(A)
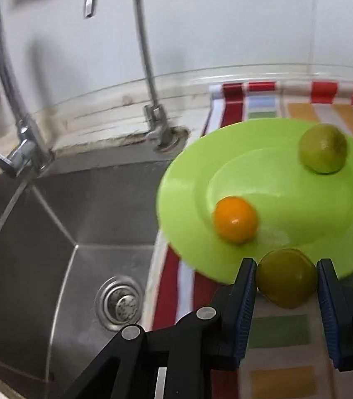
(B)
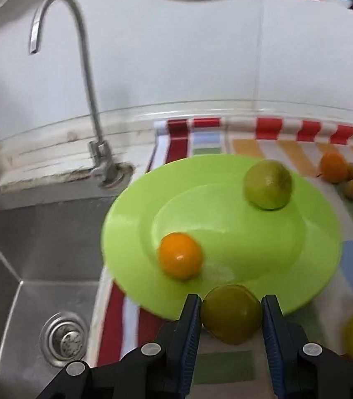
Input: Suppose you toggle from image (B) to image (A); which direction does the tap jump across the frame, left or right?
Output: right
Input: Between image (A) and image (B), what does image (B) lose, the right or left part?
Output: left
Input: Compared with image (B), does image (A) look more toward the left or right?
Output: left
